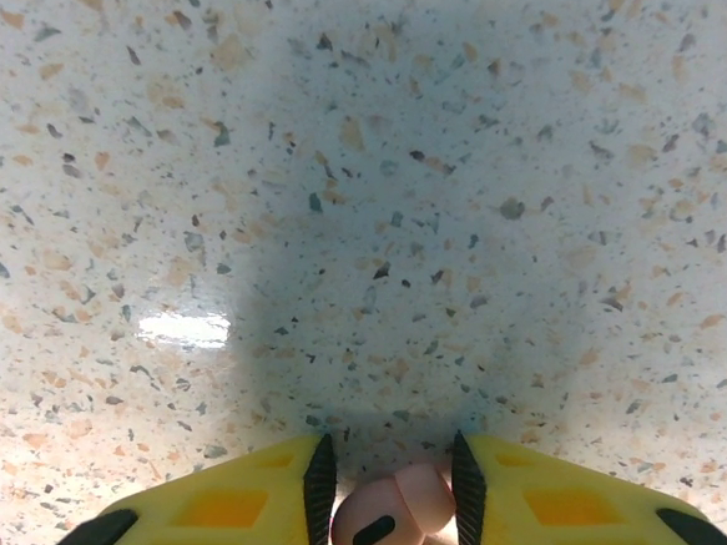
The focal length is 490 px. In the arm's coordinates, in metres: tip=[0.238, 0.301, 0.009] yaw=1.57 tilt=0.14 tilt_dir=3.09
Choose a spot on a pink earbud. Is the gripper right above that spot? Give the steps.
Pink earbud: pixel (387, 529)
Where the gripper would land: (393, 459)
Offset right in the image: about -0.001 m
Offset up in the image: about -0.007 m
Image right, in the arm's axes = (cos(yaw), sin(yaw)) = (cos(1.57), sin(1.57)) = (0.001, 1.000)
Image up, in the arm's axes = (-sin(yaw), cos(yaw)) = (-1.000, 0.001)
Move = offset right * image right + offset up * image up = -0.001 * (0.001, 1.000) + (-0.007) * (-1.000, 0.001) = (0.007, -0.001) m
New position = tip + move = (0.238, 0.301) + (0.007, -0.001) = (0.245, 0.300) m
Length of the move = sqrt(0.007^2 + (-0.001)^2) = 0.007 m
Lined up (within 0.02 m)? 0.007 < 0.02, so yes
